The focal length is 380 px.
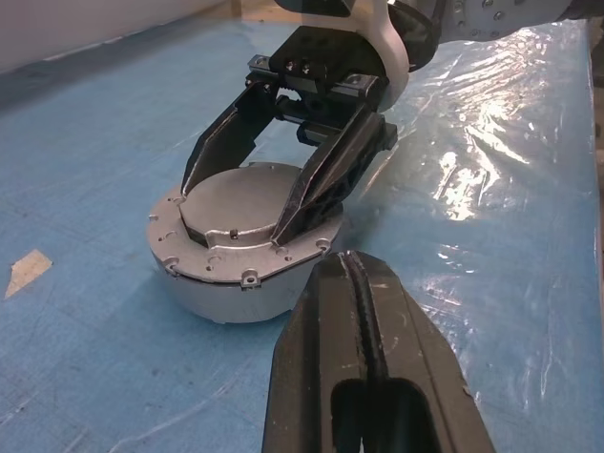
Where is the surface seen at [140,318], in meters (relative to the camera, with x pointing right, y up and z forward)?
(-0.079, -0.045, 0.183)

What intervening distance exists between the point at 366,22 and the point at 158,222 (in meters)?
0.13

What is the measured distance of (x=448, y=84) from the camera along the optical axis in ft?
1.23

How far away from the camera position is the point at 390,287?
76mm

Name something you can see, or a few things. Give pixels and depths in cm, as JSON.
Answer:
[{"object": "grey round motor housing", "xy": [226, 295], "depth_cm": 15.1}]

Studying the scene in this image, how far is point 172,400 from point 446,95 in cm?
34.0

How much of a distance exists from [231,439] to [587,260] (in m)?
0.19

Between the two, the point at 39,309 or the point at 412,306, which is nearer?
the point at 412,306

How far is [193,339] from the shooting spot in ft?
0.56

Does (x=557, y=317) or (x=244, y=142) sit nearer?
(x=557, y=317)

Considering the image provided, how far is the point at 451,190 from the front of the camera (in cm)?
23.9

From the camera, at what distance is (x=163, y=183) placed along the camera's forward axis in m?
0.28

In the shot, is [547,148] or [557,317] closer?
[557,317]

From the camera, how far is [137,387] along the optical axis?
15.5 centimetres

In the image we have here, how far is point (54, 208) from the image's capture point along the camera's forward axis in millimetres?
267

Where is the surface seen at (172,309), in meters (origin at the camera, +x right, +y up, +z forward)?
(-0.064, -0.041, 0.184)

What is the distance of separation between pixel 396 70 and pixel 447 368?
0.16 m

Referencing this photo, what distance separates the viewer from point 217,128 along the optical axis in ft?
0.62
